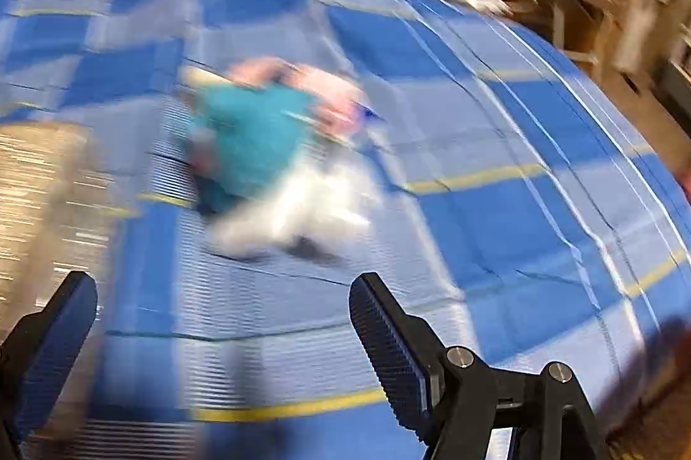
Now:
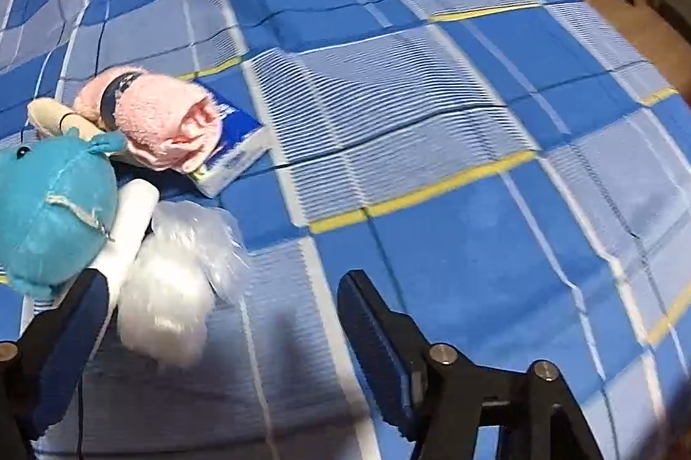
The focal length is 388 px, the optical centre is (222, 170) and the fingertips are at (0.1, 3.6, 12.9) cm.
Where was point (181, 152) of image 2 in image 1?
[333, 120]
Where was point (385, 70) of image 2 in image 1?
[446, 102]
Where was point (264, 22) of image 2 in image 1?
[359, 53]
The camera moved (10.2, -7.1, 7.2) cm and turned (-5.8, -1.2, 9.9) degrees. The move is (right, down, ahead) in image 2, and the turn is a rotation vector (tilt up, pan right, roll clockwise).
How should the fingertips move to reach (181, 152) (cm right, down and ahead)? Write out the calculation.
Same point in image 1: (333, 120)
Lens distortion: small
Corrected for the turn = (333, 120) rotated by (5.8, 1.2, -9.9) degrees = (330, 59)
Disparity in x = 330 − 181 = 149 px
Pixels from centre = 330 − 222 = 108 px
Depth = (focal length × move right − pixels from centre × move ahead) ÷ disparity = (388 × 10.2 − 108 × 7.2) ÷ 149 = (3957.6 − 777.6) ÷ 149 = 3180 ÷ 149 = 21.3 cm
Right of the camera = (x − centre x) × depth ÷ focal length = (181 − 222) × 21.3 ÷ 388 = -2.3 cm
Down from the camera = (y − centre y) × depth ÷ focal length = (152 − 170) × 21.3 ÷ 388 = -1.0 cm
Offset = (right, down, depth) − fingertips = (-2.3, -1.0, 21.3) − (0.1, 3.6, 12.9) = (-2.4, -4.6, 8.4) cm
Between the fingers? no
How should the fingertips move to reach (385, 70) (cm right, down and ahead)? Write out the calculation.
Same point in image 1: (446, 102)
Lens distortion: too large to triangulate
Depth by eye ≈ 26.6 cm
Right of the camera ≈ 12.2 cm
Down from the camera ≈ -7.5 cm
Offset = (right, down, depth) − fingertips = (12.2, -7.5, 26.6) − (0.1, 3.6, 12.9) = (12.1, -11.1, 13.7) cm
Between the fingers? no
